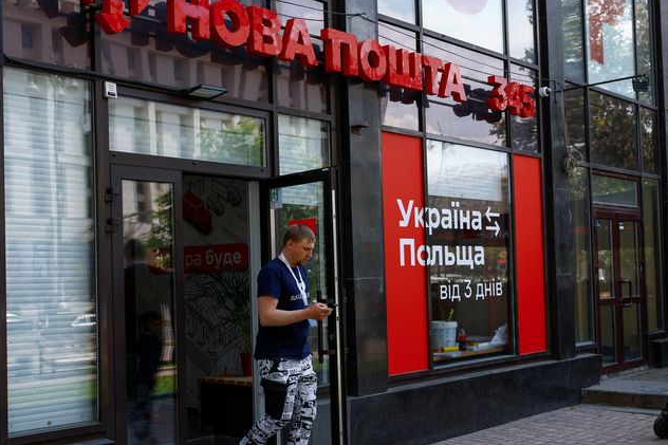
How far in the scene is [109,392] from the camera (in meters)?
5.83

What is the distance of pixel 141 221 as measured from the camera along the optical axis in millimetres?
6192

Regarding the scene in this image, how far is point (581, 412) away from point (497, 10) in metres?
5.11

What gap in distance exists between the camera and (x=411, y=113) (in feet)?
28.9

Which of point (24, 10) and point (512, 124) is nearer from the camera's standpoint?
point (24, 10)

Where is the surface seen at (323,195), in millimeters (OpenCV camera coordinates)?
(-77, -213, 6412)

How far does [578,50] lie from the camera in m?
11.9

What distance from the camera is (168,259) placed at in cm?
635

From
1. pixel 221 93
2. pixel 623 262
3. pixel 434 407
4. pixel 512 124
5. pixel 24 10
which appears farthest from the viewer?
pixel 623 262

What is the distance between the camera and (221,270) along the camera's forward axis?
28.5ft

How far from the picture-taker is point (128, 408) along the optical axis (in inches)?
238

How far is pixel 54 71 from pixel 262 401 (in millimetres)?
3288

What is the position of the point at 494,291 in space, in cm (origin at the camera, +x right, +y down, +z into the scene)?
(192, 82, 981)

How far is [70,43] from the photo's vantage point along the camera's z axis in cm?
585

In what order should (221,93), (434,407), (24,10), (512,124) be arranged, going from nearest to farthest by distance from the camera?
(24,10)
(221,93)
(434,407)
(512,124)

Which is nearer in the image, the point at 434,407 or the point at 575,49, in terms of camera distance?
the point at 434,407

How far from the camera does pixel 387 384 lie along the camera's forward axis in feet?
26.4

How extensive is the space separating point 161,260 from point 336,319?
1412mm

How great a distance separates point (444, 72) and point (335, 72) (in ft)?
5.31

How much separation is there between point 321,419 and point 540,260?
15.7ft

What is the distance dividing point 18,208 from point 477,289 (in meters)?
5.56

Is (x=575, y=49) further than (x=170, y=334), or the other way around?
(x=575, y=49)

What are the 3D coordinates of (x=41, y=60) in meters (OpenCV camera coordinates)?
(-1.99, -1.10, 5.67)
